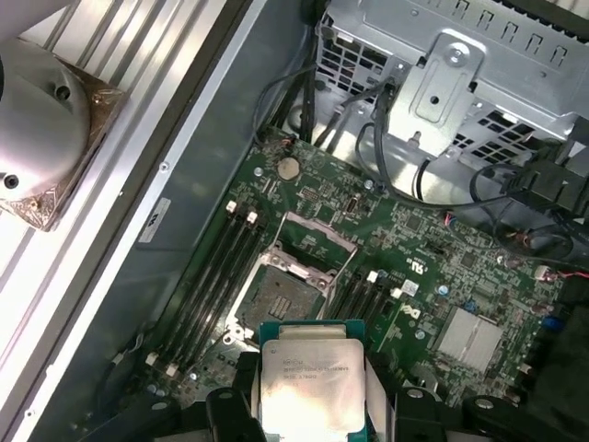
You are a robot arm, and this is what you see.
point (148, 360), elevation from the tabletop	3.9 cm
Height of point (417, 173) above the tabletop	0.0 cm
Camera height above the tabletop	34.6 cm
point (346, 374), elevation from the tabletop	19.1 cm
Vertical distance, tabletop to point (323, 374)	19.1 cm
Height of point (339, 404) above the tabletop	19.2 cm
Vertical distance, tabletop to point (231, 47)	16.8 cm
